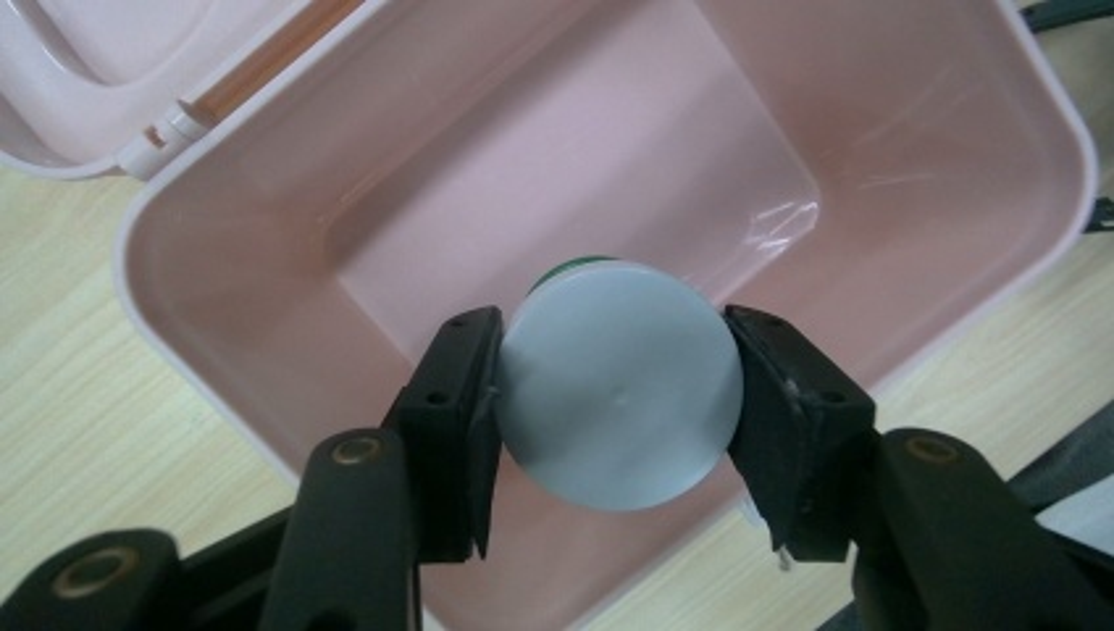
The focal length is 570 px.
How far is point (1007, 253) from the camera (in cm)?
16.2
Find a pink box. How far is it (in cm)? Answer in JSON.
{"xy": [821, 153], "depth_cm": 25.3}
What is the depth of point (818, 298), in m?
0.227
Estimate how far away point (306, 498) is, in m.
0.060
